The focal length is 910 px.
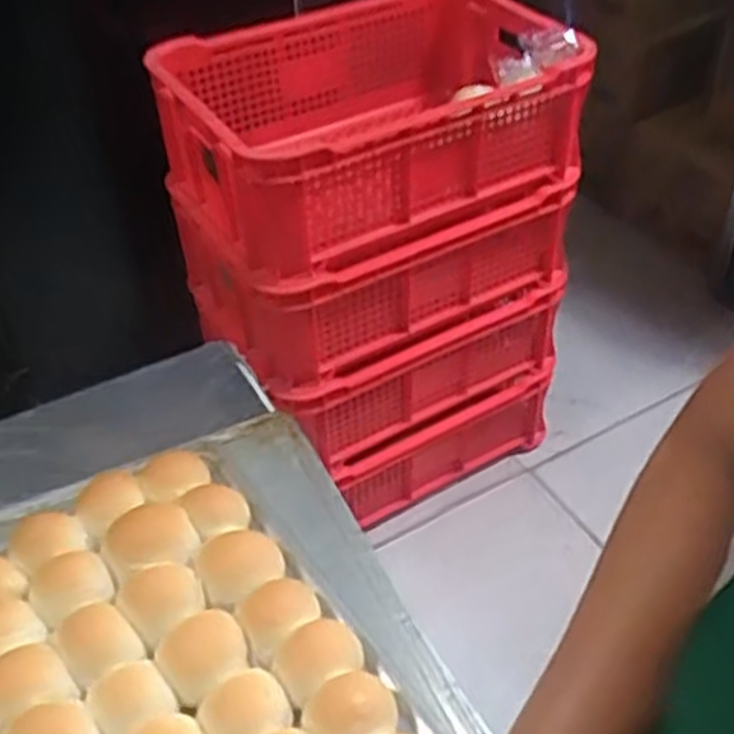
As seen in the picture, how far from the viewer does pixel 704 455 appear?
14.75 inches

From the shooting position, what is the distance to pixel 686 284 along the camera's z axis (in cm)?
203.9

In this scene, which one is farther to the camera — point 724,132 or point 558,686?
point 724,132

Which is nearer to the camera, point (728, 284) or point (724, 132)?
point (728, 284)

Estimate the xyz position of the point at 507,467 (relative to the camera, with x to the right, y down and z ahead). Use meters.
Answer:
(0.235, 0.169, 1.522)

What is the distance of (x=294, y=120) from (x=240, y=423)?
73.1cm

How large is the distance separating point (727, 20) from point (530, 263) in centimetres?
89.7

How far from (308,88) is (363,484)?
577 mm

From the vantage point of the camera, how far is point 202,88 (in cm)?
120.0

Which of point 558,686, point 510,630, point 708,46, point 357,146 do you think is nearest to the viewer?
point 558,686

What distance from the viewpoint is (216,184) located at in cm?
110.0

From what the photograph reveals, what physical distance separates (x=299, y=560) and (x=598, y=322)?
152.1 centimetres

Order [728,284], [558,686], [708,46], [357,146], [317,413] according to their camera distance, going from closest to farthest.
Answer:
1. [558,686]
2. [357,146]
3. [317,413]
4. [728,284]
5. [708,46]

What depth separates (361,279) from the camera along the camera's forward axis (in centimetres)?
113.7

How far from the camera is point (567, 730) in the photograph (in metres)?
0.356

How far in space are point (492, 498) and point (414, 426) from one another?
22.8 cm

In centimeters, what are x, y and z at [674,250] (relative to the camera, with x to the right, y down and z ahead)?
(68.8, -26.0, 200.9)

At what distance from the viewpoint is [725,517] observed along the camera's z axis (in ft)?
1.178

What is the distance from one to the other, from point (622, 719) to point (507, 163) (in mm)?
906

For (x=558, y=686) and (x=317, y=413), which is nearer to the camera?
(x=558, y=686)

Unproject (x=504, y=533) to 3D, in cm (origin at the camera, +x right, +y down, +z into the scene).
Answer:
(22.0, 26.6, 145.9)

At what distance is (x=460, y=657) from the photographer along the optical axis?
1.329 meters

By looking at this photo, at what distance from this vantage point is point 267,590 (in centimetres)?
55.6
